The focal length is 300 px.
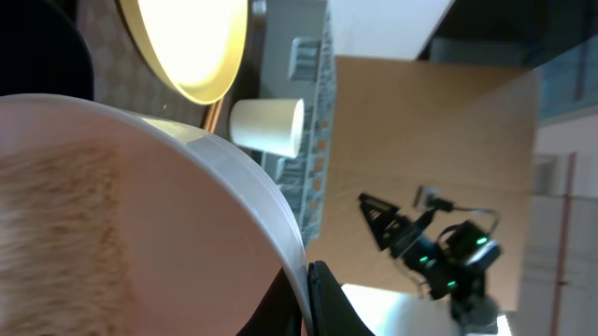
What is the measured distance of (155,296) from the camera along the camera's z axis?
4.85 inches

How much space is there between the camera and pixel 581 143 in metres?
2.053

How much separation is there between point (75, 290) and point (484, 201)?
3.822ft

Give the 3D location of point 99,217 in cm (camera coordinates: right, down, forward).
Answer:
(-7.5, 1.8, 11.2)

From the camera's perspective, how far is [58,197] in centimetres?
10.0

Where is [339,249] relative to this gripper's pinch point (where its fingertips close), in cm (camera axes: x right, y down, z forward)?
(13.5, 25.3, 97.8)

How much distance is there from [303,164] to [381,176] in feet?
2.251

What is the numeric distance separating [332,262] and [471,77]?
0.803m

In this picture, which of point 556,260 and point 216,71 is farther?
point 556,260

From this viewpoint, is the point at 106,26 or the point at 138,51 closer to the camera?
the point at 106,26

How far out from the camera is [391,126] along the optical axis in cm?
106.0

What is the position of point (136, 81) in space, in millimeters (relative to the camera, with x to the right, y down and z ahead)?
(-113, -60, 206)

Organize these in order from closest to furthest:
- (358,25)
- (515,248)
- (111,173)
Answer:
(111,173) → (358,25) → (515,248)

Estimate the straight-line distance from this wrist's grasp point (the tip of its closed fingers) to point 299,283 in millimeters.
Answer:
29

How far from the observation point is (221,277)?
123mm

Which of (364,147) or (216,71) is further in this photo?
(364,147)

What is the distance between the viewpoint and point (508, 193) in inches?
40.38

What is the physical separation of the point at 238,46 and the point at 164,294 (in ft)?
0.890

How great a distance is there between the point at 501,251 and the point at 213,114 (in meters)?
0.488

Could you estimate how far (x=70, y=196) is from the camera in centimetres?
10.2

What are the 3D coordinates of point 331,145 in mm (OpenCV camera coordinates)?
(105, -84, 1082)

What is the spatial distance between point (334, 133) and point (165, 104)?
87.1 cm

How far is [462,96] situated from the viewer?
103.9 centimetres

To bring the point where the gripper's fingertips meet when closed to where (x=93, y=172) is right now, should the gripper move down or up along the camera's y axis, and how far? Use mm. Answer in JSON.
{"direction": "up", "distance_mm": 33}

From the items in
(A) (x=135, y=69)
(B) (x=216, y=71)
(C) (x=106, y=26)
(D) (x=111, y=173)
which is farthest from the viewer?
(B) (x=216, y=71)

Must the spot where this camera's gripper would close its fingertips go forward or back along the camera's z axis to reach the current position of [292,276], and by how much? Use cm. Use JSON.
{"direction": "back", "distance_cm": 2.8}

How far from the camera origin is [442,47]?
1046 millimetres
